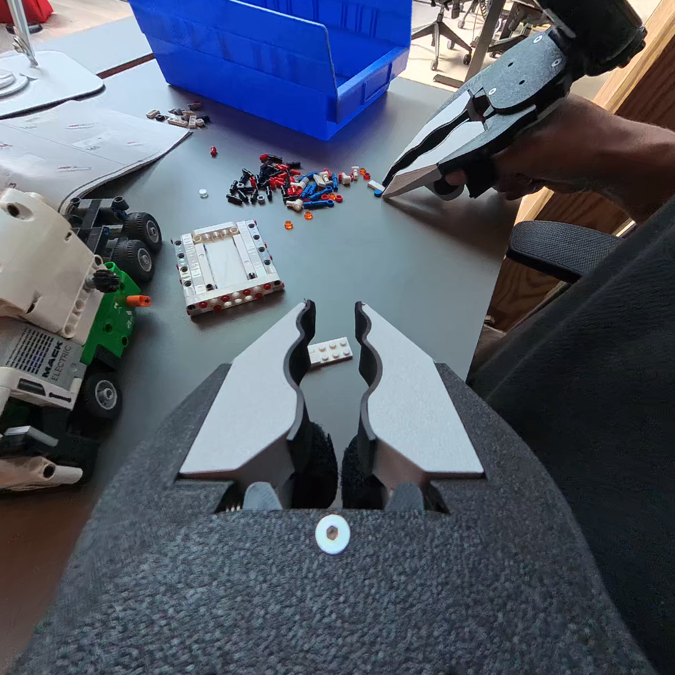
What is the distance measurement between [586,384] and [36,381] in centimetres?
27.9

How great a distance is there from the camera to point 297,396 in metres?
0.083

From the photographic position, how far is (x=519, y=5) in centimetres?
220.2

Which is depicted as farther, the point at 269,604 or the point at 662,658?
the point at 662,658

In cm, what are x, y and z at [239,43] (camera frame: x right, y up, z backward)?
(-10.6, 31.8, -30.6)

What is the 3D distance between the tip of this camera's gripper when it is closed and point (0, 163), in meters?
0.359

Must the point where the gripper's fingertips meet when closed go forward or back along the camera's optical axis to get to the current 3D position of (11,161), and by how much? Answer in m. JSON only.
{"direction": "forward", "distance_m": 0.111}

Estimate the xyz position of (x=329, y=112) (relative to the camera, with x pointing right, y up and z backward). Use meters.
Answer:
(-0.008, 0.252, -0.317)

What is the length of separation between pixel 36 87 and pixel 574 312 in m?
0.658

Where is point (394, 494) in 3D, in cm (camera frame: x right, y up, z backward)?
(1.2, -3.3, -5.9)

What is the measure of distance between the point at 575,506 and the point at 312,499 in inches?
5.28

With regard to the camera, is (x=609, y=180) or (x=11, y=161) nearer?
(x=609, y=180)

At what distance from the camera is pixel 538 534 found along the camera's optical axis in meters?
0.053

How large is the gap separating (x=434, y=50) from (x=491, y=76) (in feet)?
11.104

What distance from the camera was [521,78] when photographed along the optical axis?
214 millimetres

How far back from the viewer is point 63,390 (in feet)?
0.451

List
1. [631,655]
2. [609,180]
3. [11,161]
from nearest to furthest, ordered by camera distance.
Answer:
[631,655] < [609,180] < [11,161]

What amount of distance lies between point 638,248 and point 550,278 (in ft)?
2.230

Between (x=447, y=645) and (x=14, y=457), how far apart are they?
0.157 metres

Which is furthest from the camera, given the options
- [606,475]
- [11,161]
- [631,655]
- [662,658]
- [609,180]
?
[11,161]

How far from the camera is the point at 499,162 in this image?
0.246 meters

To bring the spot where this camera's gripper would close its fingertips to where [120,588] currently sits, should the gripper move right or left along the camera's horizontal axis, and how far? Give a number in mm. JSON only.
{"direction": "left", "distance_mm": 33}

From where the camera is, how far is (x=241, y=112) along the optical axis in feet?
1.232

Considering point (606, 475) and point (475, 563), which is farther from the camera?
point (606, 475)

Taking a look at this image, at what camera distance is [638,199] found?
248 mm

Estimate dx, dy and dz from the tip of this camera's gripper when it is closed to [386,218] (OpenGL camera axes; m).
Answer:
(0.049, 0.106, -0.133)

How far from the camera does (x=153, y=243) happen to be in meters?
0.236
